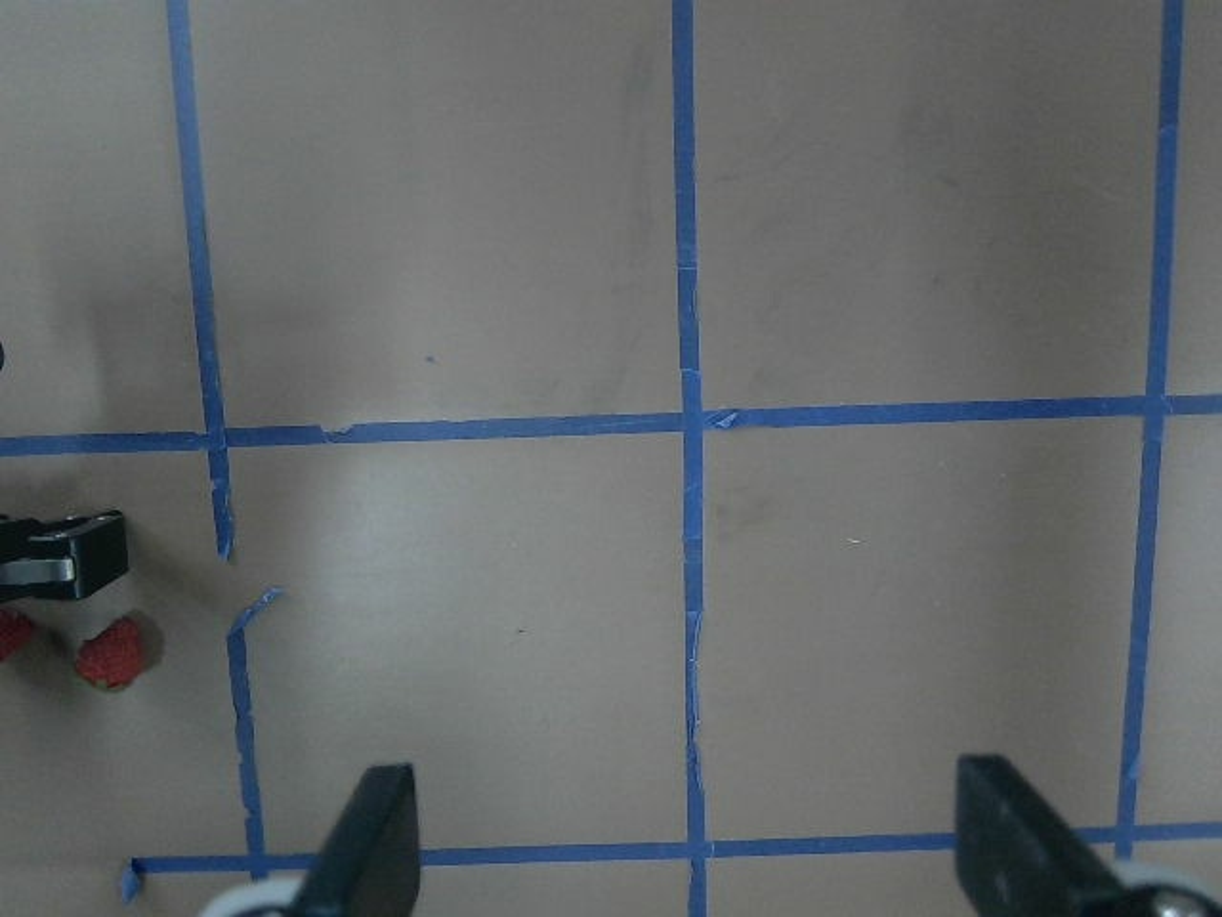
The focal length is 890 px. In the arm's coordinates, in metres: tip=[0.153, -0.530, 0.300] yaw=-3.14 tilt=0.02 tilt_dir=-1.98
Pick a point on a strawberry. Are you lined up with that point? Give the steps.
Strawberry: pixel (107, 660)
Spot straight below the gripper: (640, 521)
Offset right in the picture ≈ -0.270 m
Offset up in the picture ≈ -0.062 m
Picture right, in the arm's axes = (cos(yaw), sin(yaw)) = (cos(-3.14), sin(-3.14)) = (-1.000, -0.002)
Picture up, in the arm's axes = (-sin(yaw), cos(yaw)) = (0.002, -1.000)
Move = offset right × picture right + offset up × picture up = -0.270 × (-1.000, -0.002) + (-0.062) × (0.002, -1.000) = (0.270, 0.063) m
New position = tip + move = (0.153, -0.530) + (0.270, 0.063) = (0.423, -0.467) m
Length of the move = √(0.270² + 0.063²) = 0.277 m
Lined up (within 0.02 m)? 0.277 ≥ 0.02, so no
